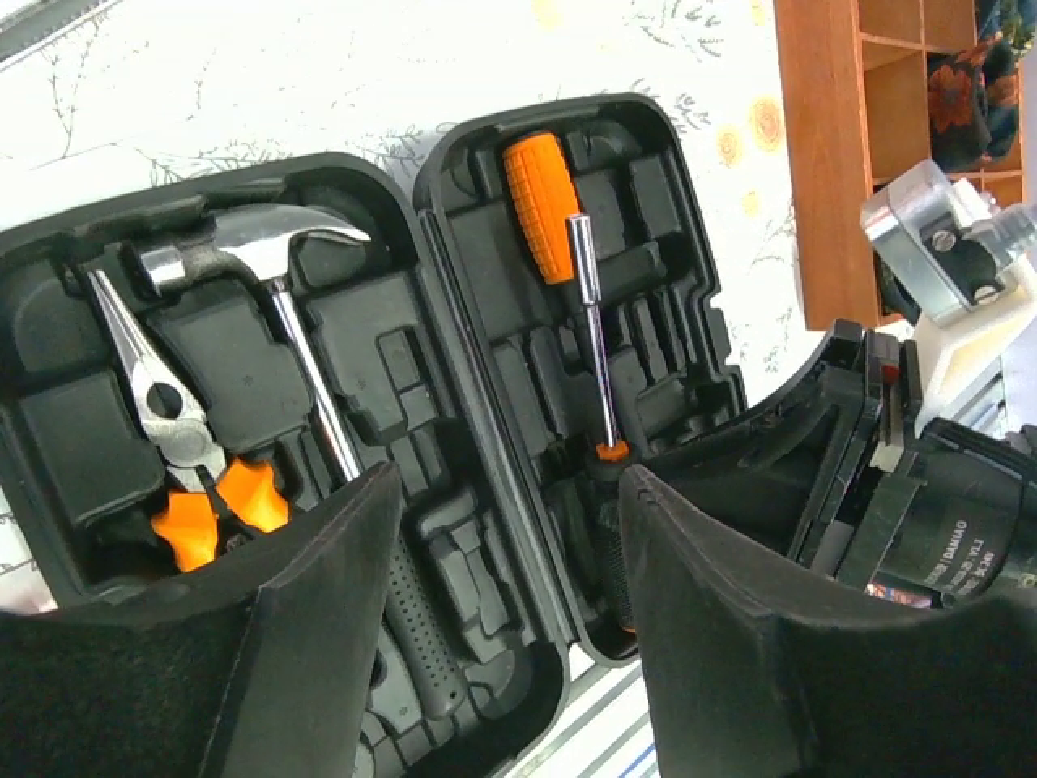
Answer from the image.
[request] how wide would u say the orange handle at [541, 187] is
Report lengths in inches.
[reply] 1.0 in.
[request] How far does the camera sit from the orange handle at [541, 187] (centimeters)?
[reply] 26.6 cm.
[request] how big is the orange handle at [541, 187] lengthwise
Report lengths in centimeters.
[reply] 6.2 cm.
